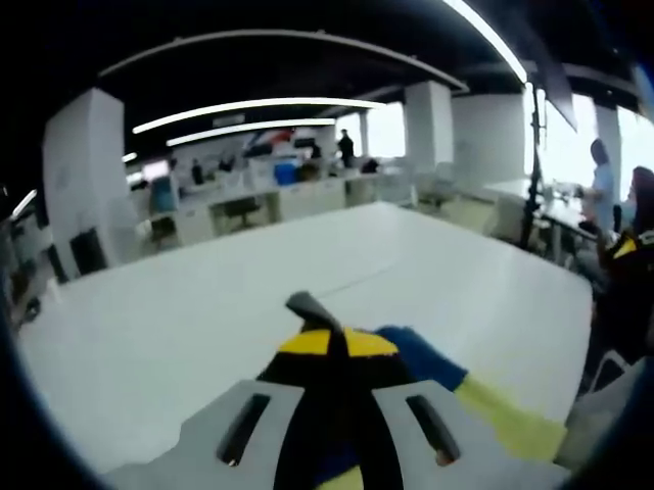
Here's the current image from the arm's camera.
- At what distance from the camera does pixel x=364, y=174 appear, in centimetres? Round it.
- around 278 centimetres
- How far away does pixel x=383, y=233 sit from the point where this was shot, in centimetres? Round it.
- around 82 centimetres
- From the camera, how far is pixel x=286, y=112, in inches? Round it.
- around 200 inches
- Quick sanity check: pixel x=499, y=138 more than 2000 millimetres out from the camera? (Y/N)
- Y
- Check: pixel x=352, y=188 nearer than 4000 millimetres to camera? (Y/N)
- Y
